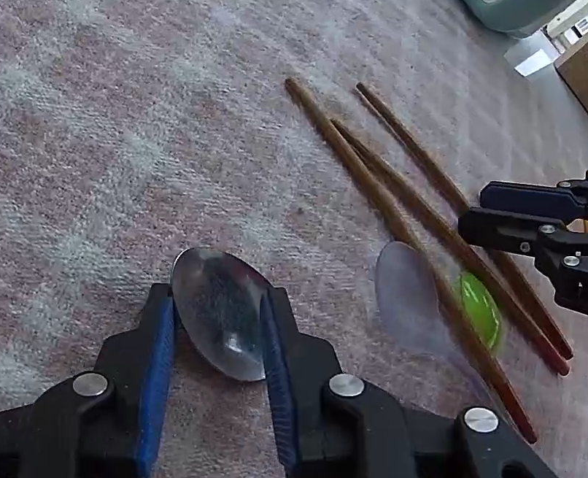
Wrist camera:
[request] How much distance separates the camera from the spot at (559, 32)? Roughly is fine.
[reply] I'd estimate 48 centimeters.
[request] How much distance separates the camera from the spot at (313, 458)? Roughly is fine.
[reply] I'd estimate 7 centimeters.
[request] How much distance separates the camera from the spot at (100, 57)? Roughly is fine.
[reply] I'd estimate 13 centimeters.
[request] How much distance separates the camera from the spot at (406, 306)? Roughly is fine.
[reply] I'd estimate 18 centimeters.
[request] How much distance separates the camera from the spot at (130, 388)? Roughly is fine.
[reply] I'd estimate 8 centimeters.
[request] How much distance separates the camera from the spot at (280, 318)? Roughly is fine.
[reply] I'd estimate 11 centimeters.
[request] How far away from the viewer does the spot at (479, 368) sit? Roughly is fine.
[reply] It's about 19 centimeters away.
